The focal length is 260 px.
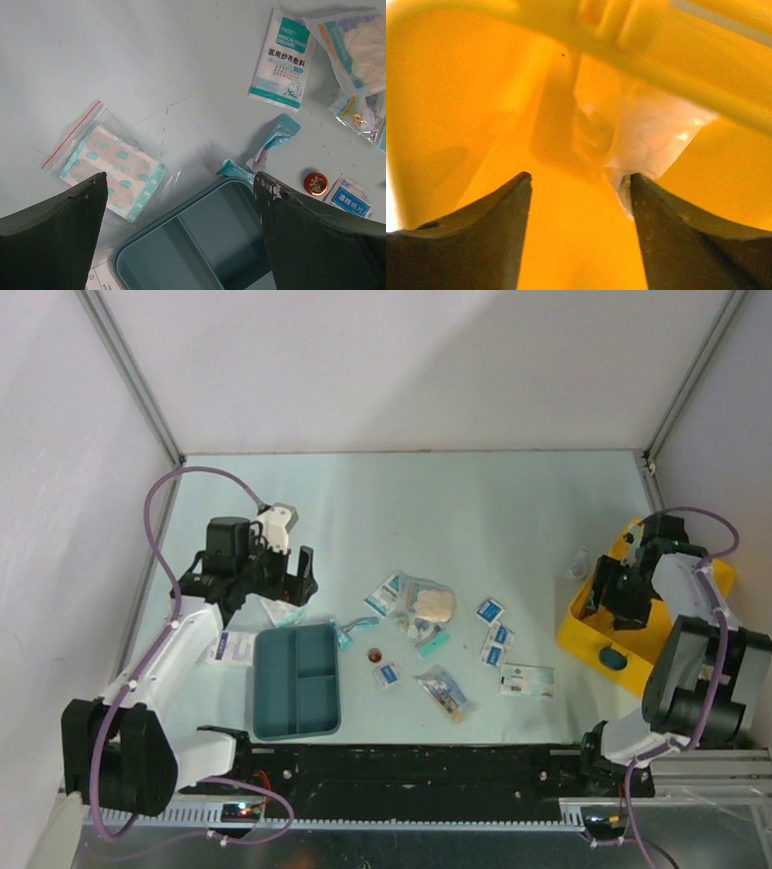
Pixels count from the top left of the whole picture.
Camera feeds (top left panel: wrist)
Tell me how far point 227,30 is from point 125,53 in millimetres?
113

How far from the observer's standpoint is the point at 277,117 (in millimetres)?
293

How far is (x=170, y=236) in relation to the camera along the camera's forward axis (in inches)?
10.78

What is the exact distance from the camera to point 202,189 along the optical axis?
0.922 ft

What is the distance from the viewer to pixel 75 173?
10.24 inches

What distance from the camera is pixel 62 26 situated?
257 mm

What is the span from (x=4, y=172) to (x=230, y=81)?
252 millimetres

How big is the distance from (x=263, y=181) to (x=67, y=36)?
0.24m

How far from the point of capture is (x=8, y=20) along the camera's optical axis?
0.817ft

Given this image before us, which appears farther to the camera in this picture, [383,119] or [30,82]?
[383,119]

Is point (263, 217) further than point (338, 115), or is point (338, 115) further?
point (338, 115)

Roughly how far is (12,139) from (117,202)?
0.401ft

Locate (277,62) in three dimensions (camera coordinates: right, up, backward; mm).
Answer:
(93, 91, -290)

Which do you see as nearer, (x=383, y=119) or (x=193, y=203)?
(x=193, y=203)

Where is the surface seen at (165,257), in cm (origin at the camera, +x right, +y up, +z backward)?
(-3.0, -11.9, -27.4)

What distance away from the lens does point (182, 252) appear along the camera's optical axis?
0.28 meters

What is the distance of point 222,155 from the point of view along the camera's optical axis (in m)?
0.28
